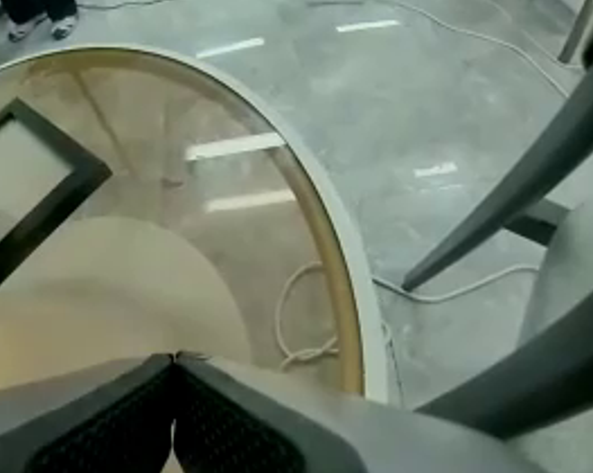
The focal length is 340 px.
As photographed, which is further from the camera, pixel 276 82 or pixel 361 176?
pixel 276 82

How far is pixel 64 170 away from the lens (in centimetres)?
18.8

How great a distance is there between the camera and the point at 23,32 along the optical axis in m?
1.095

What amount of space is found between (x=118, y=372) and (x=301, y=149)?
0.162 meters

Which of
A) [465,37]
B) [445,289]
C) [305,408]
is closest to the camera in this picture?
[305,408]

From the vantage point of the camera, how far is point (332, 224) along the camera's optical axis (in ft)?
0.615

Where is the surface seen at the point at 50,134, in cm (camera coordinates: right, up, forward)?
(-18.2, 7.6, 20.4)

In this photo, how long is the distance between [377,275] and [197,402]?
0.591 m

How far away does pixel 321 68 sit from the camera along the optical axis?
0.924 m

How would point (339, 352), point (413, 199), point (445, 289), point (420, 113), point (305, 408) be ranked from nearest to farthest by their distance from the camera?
point (305, 408) → point (339, 352) → point (445, 289) → point (413, 199) → point (420, 113)

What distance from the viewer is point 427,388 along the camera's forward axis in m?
0.576

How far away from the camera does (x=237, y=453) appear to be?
81 millimetres

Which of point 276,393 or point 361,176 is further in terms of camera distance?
point 361,176

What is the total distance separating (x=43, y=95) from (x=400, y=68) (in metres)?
0.915

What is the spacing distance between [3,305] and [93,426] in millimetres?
503

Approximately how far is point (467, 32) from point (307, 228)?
1181mm

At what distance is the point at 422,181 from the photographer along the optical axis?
0.754m

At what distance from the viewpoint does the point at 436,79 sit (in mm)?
905

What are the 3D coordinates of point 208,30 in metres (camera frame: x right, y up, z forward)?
(-0.271, 0.721, 1.036)

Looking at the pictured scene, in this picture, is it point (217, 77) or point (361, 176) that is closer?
point (217, 77)

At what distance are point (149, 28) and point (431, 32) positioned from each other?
1.004 meters

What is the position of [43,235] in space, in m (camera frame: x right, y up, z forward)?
(-0.152, -0.003, 0.171)

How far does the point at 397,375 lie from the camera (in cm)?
58.3
